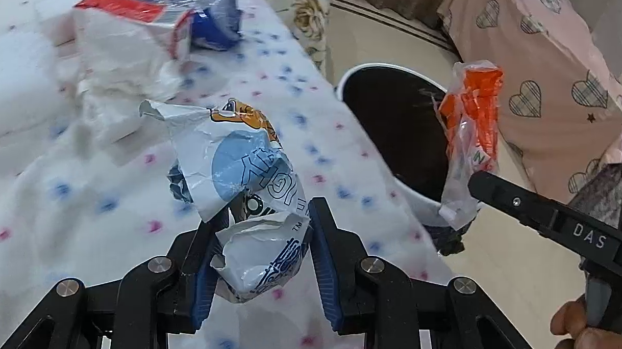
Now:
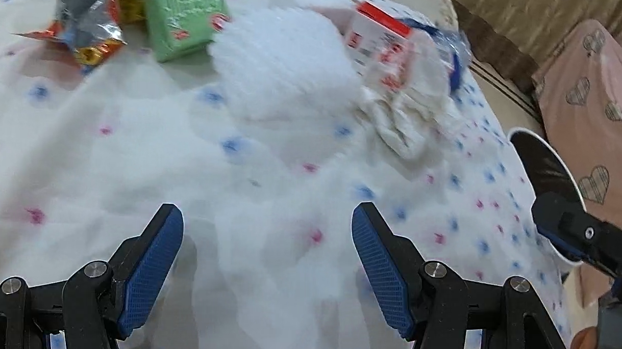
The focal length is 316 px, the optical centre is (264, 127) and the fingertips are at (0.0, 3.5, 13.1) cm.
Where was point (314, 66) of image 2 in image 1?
out of view
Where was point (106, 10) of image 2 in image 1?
out of view
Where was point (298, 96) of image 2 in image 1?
out of view
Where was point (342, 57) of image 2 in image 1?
[23, 69]
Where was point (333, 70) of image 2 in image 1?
[12, 85]
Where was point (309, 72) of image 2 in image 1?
out of view
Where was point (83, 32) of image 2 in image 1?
out of view
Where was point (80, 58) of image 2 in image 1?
out of view
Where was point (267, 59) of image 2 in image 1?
out of view
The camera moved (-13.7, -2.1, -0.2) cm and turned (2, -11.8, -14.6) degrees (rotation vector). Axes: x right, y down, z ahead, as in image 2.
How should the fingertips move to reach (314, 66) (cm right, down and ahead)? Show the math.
In image 1: out of view, so can't triangulate
Depth by eye ≈ 16.0 cm
Right of the camera = (x - centre x) × depth / focal length = (314 - 264) × 16.0 / 316 = 2.5 cm
Down from the camera = (y - centre y) × depth / focal length = (66 - 127) × 16.0 / 316 = -3.1 cm
Offset = (right, down, depth) - fingertips = (2.5, -3.1, 16.0) - (0.0, 3.5, 13.1) = (2.5, -6.6, 2.9) cm
Would the fingertips close on that exact spot? no
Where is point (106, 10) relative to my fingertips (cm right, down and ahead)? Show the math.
In image 1: out of view, so can't triangulate
Depth by eye ≈ 16.9 cm
Right of the camera ≈ -9.8 cm
Down from the camera ≈ -7.3 cm
Offset = (right, down, depth) - fingertips = (-9.8, -7.3, 16.9) - (0.0, 3.5, 13.1) = (-9.8, -10.8, 3.8) cm
Would the fingertips close on that exact spot? no
